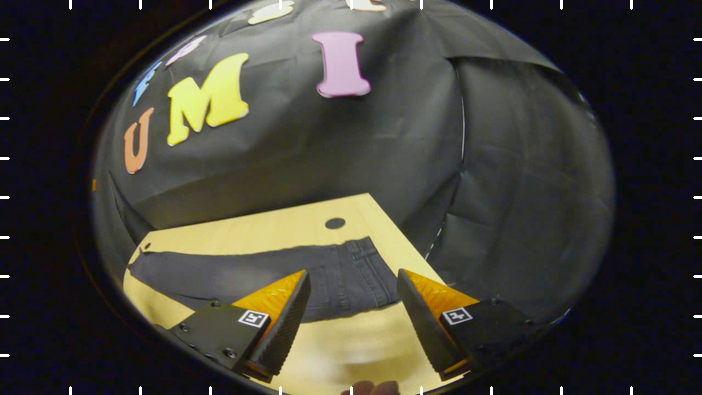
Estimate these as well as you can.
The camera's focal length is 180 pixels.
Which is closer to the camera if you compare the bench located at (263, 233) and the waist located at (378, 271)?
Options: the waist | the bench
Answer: the waist
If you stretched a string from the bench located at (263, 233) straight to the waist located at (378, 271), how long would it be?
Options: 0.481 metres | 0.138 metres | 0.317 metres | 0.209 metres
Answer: 0.317 metres
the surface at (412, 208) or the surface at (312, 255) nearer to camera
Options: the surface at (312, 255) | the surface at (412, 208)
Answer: the surface at (312, 255)
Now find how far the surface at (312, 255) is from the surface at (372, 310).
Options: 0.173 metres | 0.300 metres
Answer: 0.173 metres
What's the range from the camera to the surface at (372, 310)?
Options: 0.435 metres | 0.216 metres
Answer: 0.216 metres
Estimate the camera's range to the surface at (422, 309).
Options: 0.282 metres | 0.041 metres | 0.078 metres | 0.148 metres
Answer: 0.078 metres
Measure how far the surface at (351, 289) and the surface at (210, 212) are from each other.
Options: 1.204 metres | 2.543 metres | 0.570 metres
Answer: 0.570 metres
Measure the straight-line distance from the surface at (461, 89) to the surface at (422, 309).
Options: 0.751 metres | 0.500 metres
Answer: 0.751 metres
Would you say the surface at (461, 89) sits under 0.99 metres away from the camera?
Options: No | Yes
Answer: Yes
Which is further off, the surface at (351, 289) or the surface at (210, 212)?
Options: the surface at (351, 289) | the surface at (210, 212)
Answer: the surface at (210, 212)
